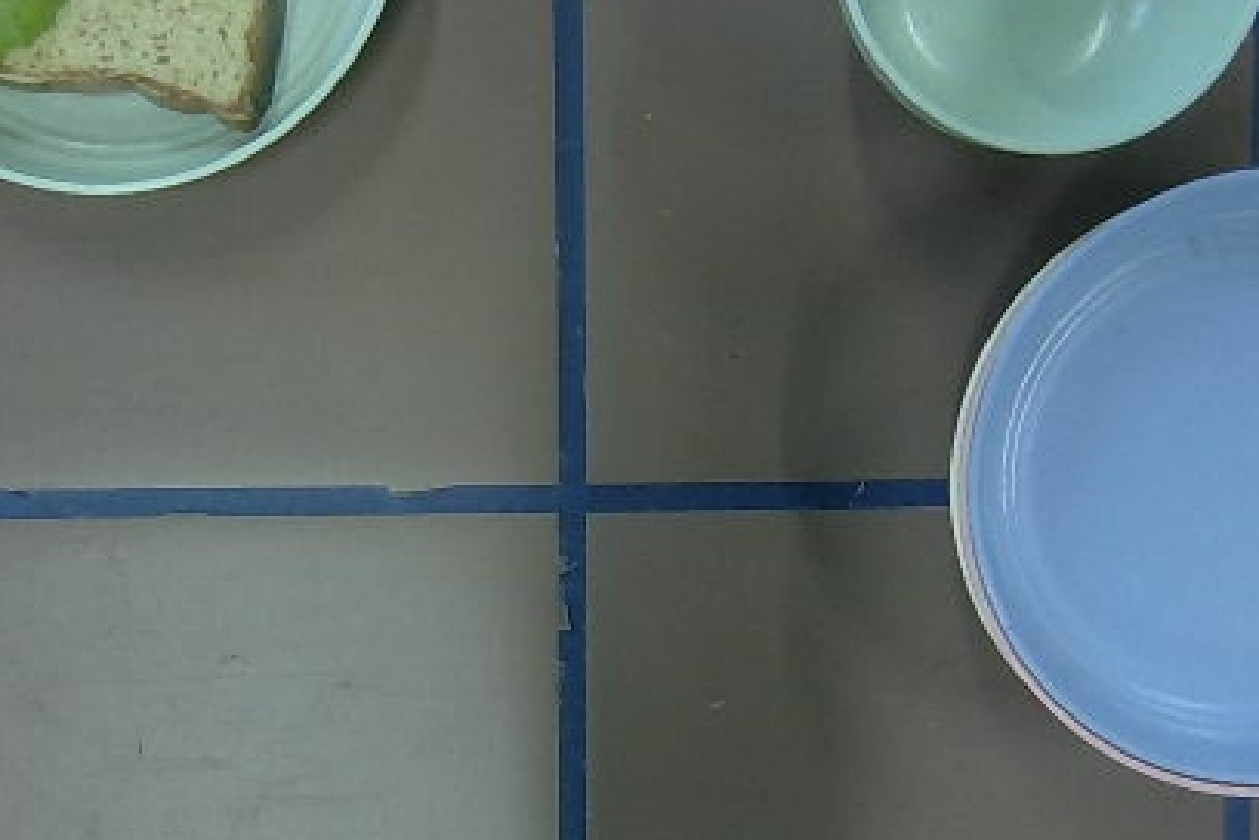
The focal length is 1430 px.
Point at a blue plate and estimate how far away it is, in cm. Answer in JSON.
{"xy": [1238, 436], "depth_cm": 50.3}
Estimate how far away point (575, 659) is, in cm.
50.8
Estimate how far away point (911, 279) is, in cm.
50.2
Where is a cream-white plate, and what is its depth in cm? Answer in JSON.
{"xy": [38, 137], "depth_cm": 47.8}
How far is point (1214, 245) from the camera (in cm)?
48.8
